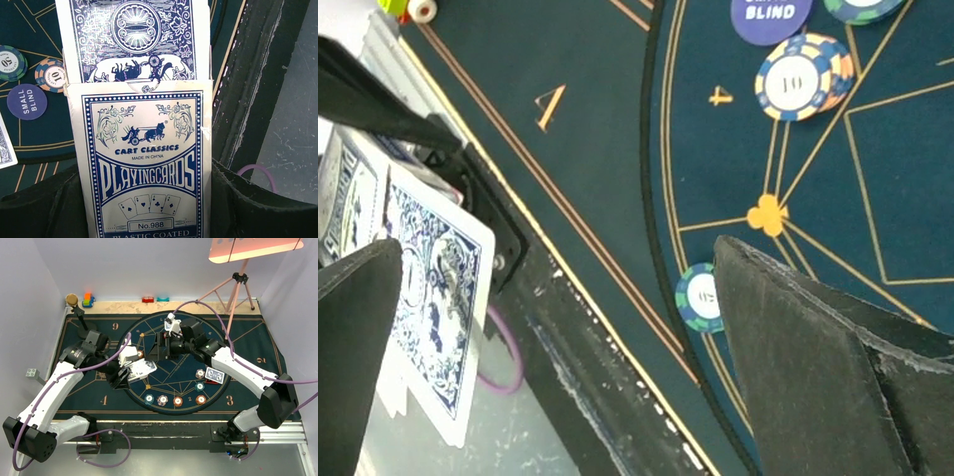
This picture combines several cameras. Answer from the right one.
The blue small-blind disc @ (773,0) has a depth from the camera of 30.1 centimeters.
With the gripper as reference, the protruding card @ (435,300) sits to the left.
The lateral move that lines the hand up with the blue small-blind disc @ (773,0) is 12.1 centimeters to the right.
